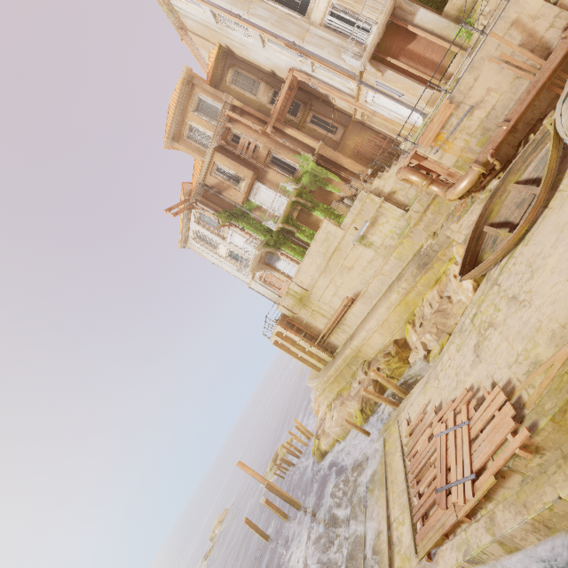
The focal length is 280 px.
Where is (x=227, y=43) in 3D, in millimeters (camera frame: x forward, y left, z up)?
(21781, 4322, 18412)

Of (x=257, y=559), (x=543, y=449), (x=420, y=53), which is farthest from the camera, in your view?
(x=257, y=559)

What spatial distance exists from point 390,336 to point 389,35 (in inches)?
660

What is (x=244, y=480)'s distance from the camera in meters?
56.6

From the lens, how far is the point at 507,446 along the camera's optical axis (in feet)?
21.9

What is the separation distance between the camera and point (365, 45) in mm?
16000

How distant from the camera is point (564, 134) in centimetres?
845

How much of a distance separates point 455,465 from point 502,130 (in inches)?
446

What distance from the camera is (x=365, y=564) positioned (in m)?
10.6

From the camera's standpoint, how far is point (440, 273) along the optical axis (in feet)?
47.5

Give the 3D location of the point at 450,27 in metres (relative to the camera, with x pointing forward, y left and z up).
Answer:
(14.26, -8.35, 12.85)

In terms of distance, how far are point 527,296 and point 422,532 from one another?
300 inches

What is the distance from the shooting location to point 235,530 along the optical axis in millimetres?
39031

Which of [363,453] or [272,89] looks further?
[272,89]

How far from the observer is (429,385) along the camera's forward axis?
39.7 feet

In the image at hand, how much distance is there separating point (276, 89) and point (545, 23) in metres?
17.7

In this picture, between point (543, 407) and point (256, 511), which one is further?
point (256, 511)

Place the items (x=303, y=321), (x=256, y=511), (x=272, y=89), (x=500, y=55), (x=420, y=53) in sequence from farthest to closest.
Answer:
1. (x=256, y=511)
2. (x=272, y=89)
3. (x=303, y=321)
4. (x=420, y=53)
5. (x=500, y=55)

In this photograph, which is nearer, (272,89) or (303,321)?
(303,321)

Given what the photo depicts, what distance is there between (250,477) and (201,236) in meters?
46.0

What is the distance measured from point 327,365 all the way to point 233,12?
24.3 metres

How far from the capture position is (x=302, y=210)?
77.2 ft

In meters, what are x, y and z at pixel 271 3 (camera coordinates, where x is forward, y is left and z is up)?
(16.36, 0.74, 16.13)
